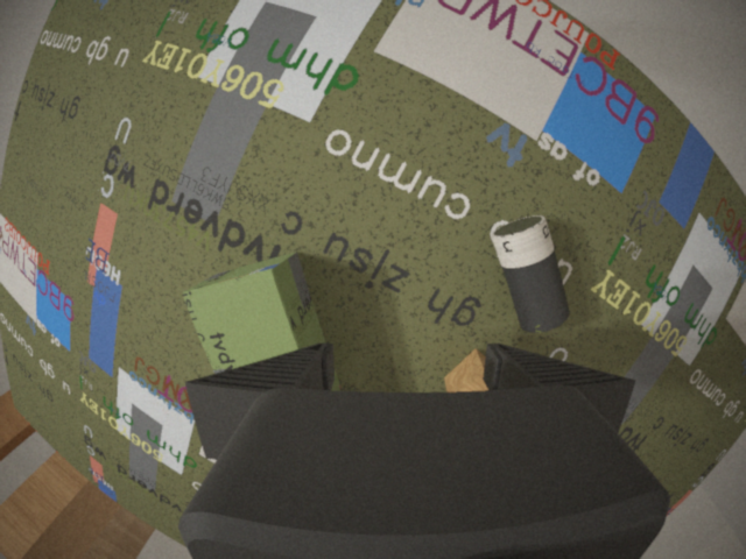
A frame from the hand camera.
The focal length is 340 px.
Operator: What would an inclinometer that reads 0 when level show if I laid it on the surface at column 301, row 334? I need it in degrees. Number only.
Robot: 89
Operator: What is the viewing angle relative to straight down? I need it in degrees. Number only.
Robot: 17
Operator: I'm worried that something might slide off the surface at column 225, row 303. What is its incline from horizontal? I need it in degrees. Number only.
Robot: 0
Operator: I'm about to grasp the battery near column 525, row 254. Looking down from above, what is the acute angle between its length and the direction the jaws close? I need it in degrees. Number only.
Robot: 66
